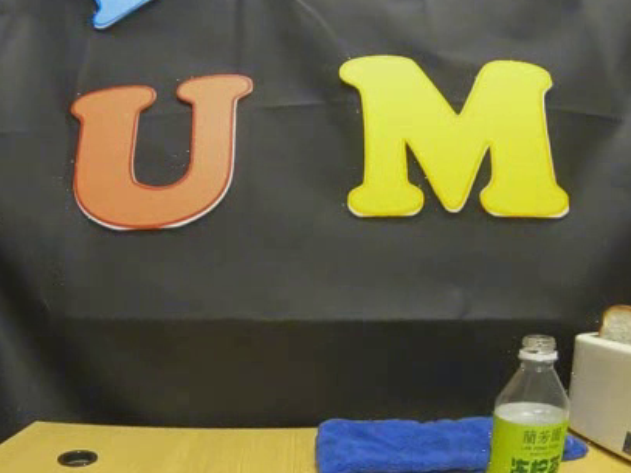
Seen from the camera, point <233, 168> lies at a depth of 0.73m.
Looking through the camera, point <391, 109> is about 0.73m away.
The actual distance between point <233, 168> and point <188, 163> is close to 0.07m.
The scene depth at point <6, 211> is 0.70m.
The range from the camera to point <301, 414> is 0.66m.
The distance of point <523, 48> from point <301, 414> is about 0.76m.
The image puts point <523, 48> at a depth of 0.74m.
The distance between the lens and point <563, 365> is 0.65m.
